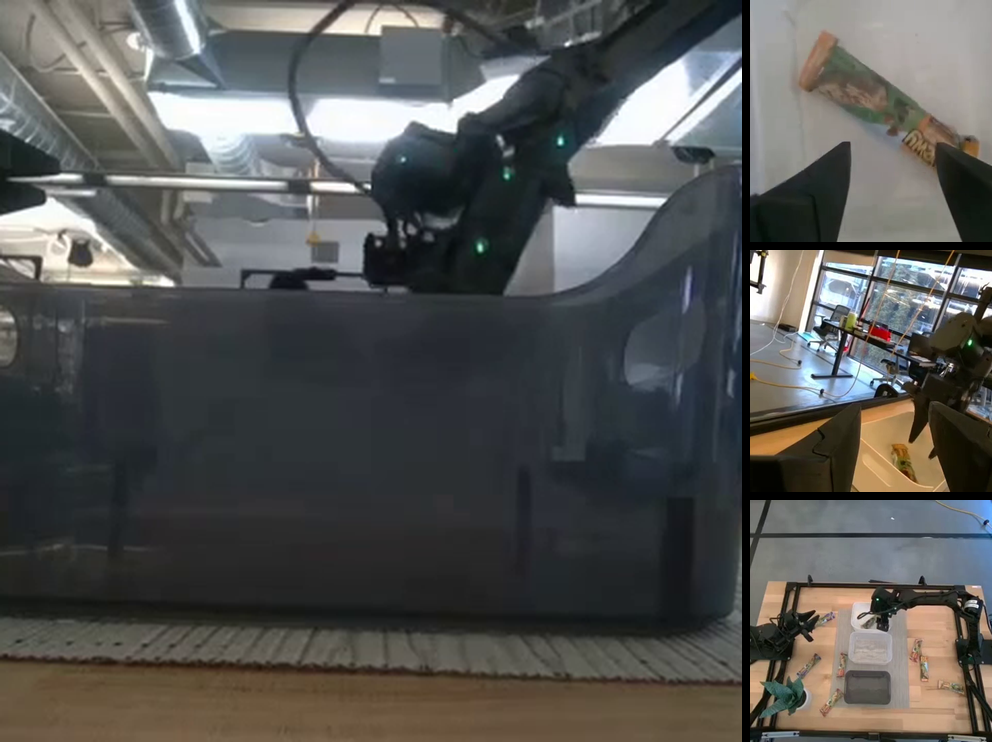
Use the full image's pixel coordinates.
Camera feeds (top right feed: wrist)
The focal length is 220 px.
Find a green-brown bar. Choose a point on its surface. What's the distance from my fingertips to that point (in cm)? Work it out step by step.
Where the fingertips would meet: pixel (893, 159), depth ≈ 10.9 cm
Green-brown bar: pixel (879, 101), depth ≈ 14.1 cm
Ahead = object depth − fingertip depth = 14.1 − 10.9 = 3.2 cm
Right of the fingertips ≈ -0.6 cm
Down from the fingertips ≈ -3.2 cm
Distance = √(ahead² + right² + down²) = √(3.2² + (-0.6)² + (-3.2)²) = 4.6 cm
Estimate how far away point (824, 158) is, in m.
0.088
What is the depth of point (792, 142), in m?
0.163
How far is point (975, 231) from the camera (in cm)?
7.3
